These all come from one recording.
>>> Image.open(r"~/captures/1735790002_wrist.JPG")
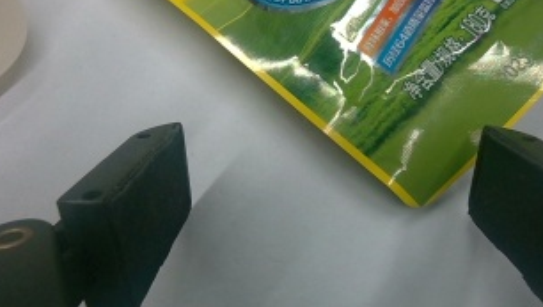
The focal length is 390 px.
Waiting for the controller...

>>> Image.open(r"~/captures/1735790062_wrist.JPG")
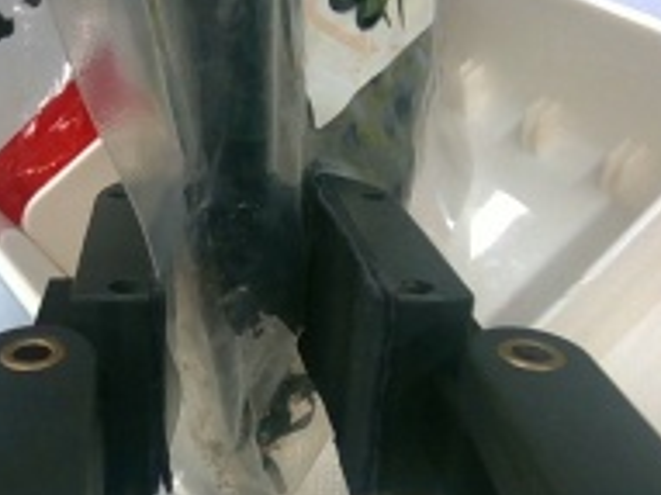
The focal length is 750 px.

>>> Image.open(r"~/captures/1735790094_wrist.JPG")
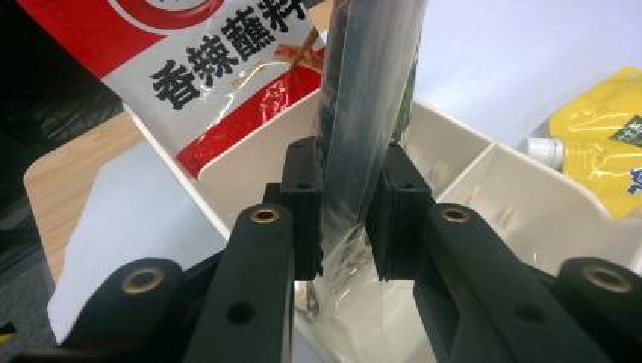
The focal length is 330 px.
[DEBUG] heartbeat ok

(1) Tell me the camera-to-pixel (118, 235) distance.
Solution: 24.4 cm.
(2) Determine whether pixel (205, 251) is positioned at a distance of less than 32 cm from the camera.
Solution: Yes.
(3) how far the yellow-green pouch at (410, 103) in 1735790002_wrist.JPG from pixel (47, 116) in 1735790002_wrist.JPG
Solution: 10.3 cm.
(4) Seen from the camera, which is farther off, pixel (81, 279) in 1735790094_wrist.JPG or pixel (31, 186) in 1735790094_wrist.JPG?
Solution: Pixel (31, 186) in 1735790094_wrist.JPG.
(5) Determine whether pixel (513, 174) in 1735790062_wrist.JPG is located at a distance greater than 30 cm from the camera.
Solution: No.
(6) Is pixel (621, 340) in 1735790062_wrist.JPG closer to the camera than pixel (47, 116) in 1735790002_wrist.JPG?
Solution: No.
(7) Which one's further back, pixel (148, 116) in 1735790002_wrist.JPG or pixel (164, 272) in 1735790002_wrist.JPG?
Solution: Pixel (148, 116) in 1735790002_wrist.JPG.
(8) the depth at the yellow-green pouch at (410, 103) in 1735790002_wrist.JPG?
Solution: 9.8 cm.
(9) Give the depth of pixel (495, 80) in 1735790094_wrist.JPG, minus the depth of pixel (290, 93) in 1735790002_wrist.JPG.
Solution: 18.0 cm.
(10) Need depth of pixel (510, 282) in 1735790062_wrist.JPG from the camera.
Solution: 20.8 cm.
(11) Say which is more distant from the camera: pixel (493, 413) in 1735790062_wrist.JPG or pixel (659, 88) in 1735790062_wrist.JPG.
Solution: Pixel (659, 88) in 1735790062_wrist.JPG.
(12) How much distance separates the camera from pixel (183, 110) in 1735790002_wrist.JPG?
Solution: 11.6 cm.
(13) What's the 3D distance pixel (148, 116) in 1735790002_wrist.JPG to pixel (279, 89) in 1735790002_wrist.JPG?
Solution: 4.0 cm.
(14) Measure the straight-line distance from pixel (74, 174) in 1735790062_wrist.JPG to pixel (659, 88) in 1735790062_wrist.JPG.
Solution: 14.1 cm.
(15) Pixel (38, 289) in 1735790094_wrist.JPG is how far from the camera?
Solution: 98.2 cm.
